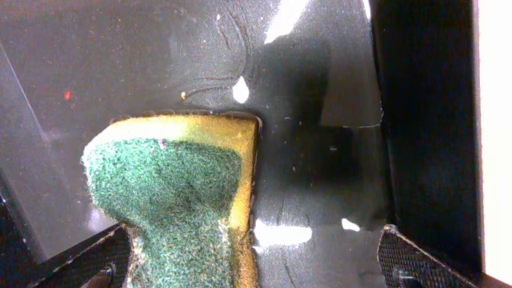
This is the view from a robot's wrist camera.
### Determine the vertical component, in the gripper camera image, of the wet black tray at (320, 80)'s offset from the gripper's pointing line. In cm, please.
Up 5.3 centimetres

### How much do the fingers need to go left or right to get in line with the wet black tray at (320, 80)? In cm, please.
Right 2.4 centimetres

